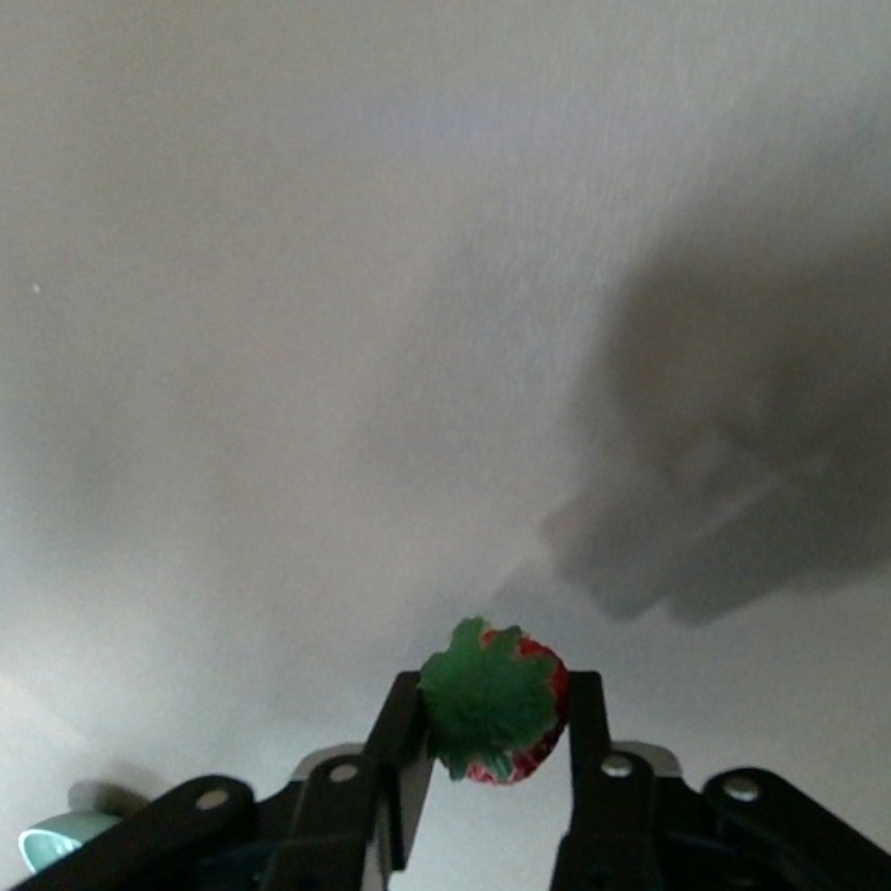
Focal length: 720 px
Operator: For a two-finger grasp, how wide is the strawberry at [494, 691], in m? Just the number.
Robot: 0.028
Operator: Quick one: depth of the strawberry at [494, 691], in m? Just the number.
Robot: 0.140
